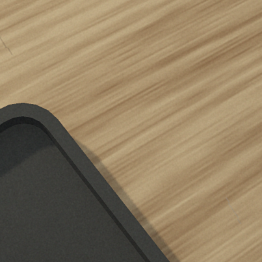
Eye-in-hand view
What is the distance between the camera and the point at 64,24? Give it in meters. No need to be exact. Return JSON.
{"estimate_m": 0.22}
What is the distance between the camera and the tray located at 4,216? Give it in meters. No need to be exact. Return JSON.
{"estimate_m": 0.18}
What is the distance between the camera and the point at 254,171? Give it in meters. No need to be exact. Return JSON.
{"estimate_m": 0.22}
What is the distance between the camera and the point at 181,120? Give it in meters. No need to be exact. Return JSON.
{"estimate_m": 0.22}
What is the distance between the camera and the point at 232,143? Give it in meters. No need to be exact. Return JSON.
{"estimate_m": 0.22}
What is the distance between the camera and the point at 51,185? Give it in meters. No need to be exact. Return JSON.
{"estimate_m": 0.19}
